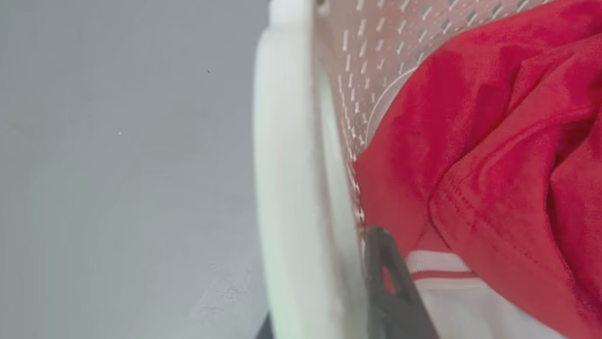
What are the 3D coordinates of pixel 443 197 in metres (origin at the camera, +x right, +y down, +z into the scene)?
(0.073, 0.014, 0.211)

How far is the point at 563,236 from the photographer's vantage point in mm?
191

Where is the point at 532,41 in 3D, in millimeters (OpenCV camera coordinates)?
(117, -66, 208)

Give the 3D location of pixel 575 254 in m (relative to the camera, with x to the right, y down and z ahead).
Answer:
(0.131, 0.040, 0.185)

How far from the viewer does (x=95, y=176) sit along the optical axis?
25.9 centimetres

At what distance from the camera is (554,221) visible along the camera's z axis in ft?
0.641

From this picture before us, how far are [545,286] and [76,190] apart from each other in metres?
0.259

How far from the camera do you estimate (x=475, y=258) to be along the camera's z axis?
20.5cm

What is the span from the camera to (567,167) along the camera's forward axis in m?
0.190

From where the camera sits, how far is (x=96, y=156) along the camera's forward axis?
0.260 m

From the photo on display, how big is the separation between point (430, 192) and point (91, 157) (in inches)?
7.54

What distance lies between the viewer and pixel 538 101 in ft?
0.653

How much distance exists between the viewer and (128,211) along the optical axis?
0.837 feet

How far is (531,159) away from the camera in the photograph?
0.201 metres
